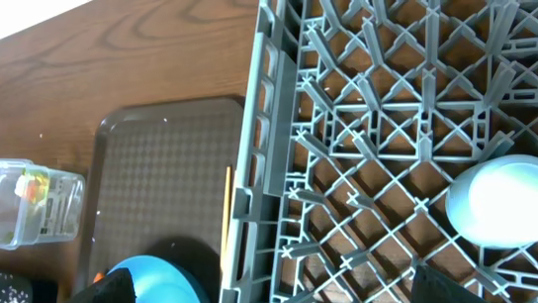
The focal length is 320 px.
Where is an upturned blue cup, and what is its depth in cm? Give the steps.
Location: (509, 201)
Edge pixels: (496, 159), (524, 245)
Apparent size = √((524 - 496)² + (245 - 159)²) = 90 px
True size ≈ 5.9 cm
Depth = focal length · true size / apparent size = 320 · 5.9 / 90 = 21.0 cm
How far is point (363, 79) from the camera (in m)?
0.279
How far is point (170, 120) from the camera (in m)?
0.489
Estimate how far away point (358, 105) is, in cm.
35.3
